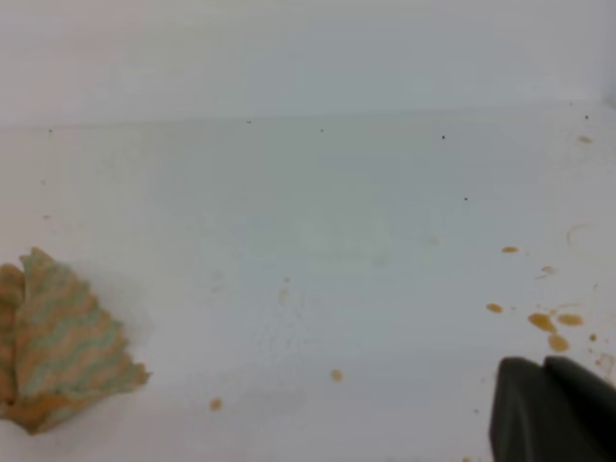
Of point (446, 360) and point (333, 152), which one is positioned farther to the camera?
point (333, 152)

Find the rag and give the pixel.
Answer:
(63, 346)

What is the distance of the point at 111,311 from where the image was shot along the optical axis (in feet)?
1.149

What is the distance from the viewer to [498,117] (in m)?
0.643

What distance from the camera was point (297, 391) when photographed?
1.068 ft

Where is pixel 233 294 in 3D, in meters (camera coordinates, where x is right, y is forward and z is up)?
(-0.042, 0.379, -0.030)

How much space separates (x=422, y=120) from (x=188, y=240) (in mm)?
332

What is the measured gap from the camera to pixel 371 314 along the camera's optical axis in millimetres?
384

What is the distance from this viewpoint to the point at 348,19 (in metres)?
0.589

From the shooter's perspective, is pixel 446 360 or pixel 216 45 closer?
pixel 446 360

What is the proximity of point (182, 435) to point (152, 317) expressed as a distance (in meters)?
0.083

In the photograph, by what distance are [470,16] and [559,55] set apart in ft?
0.401

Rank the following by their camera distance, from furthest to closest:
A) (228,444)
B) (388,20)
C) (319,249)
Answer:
(388,20) > (319,249) > (228,444)

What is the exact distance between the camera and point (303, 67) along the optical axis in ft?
1.994

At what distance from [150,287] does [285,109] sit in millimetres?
302

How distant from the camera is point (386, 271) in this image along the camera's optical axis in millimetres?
421

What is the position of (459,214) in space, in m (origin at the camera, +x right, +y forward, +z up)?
(0.137, 0.495, 0.029)

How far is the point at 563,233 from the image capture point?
48.1 cm
